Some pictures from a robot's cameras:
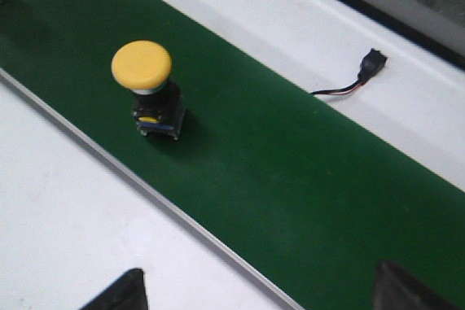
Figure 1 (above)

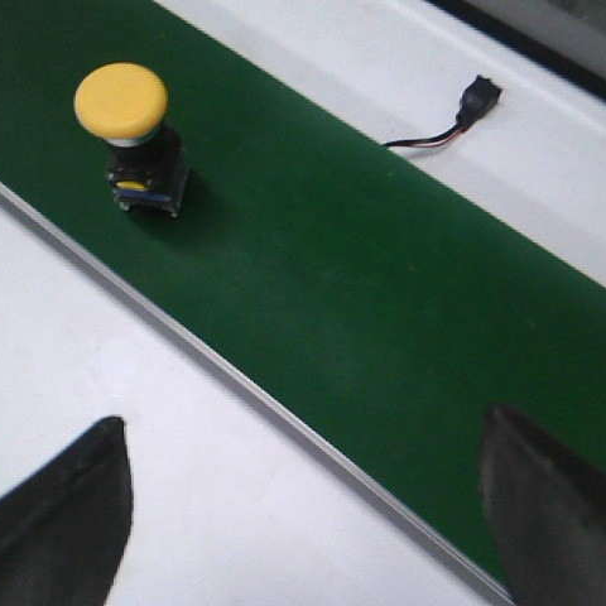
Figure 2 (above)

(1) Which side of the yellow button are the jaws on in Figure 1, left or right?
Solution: right
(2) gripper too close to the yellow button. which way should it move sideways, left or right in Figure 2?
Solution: right
